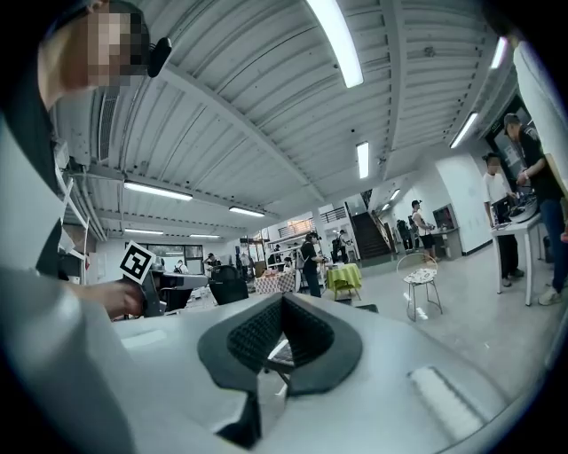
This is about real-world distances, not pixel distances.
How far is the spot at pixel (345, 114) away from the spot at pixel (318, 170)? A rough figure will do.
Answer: 5 ft.
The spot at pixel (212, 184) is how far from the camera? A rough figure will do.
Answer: 8 ft.
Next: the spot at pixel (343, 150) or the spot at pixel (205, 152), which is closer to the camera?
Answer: The spot at pixel (205, 152).
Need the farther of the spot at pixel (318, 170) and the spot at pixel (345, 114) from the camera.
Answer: The spot at pixel (318, 170).
